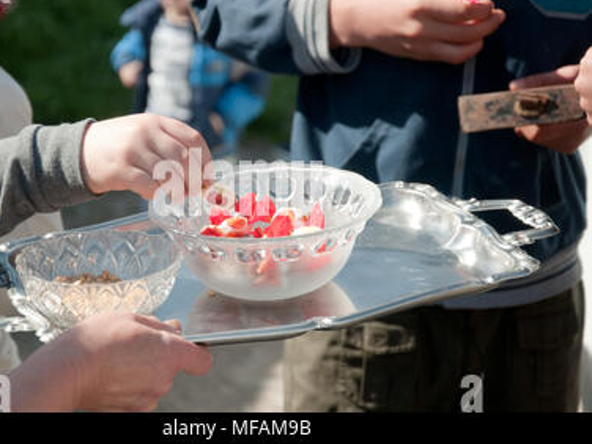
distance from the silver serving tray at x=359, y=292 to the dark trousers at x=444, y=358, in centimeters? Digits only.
32.2
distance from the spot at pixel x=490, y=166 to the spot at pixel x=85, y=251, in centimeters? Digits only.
45.1
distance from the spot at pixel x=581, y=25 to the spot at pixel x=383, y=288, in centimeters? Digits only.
41.3
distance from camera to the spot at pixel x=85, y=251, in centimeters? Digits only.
122.9
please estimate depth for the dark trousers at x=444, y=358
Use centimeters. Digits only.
144.9
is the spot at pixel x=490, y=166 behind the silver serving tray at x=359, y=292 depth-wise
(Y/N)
Y
